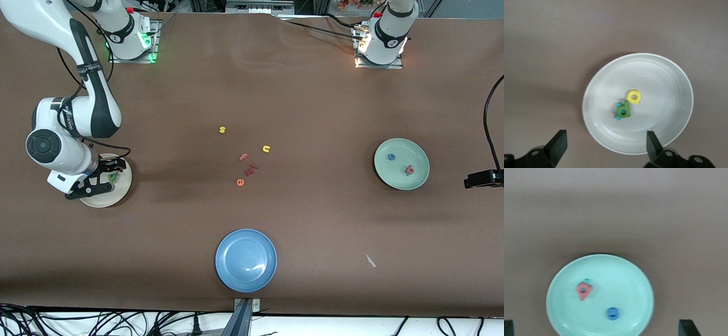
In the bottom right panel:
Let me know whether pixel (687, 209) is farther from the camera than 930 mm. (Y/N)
N

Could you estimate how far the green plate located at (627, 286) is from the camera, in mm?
Roughly 551 mm.

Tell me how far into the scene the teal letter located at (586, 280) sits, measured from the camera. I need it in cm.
The camera is 54.1 cm from the teal letter located at (586, 280).

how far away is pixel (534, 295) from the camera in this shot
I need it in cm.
Around 55.2 cm.

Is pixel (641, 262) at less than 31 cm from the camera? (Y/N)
N

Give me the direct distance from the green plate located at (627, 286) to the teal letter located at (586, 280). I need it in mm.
I get 79 mm.

